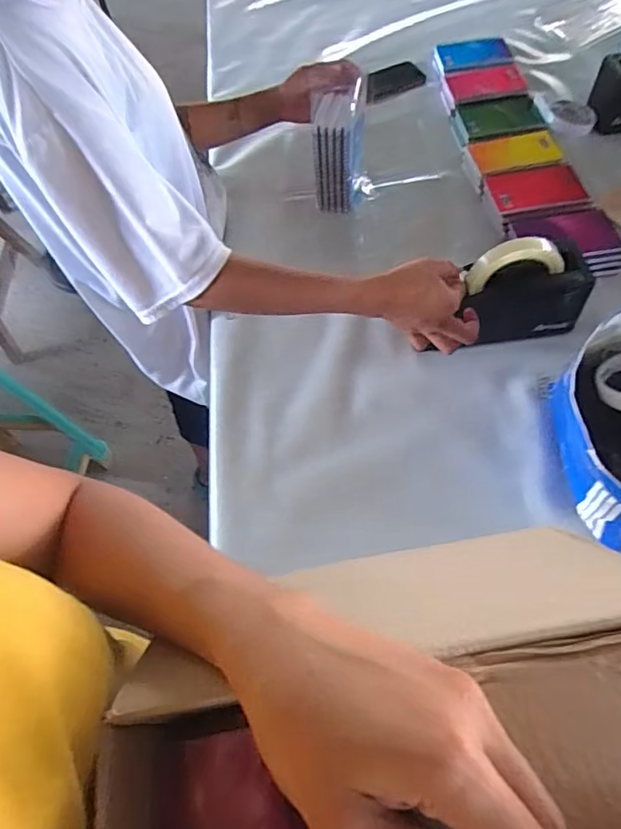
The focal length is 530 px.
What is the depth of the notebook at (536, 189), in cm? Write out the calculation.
Endpoints: (488, 197), (580, 181)
Actual span: about 14.2 cm
Apparent span = sqrt((580 - 488)^2 + (197 - 181)^2) = 93 px
Distance = focal length * actual span / apparent span = 530 * 14.2 / 93 = 80.9 cm
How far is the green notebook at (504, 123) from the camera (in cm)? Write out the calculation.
Endpoints: (452, 126), (538, 109)
Actual span: about 15.4 cm
Apparent span = sqrt((538 - 452)^2 + (126 - 109)^2) = 88 px
Distance = focal length * actual span / apparent span = 530 * 15.4 / 88 = 92.8 cm
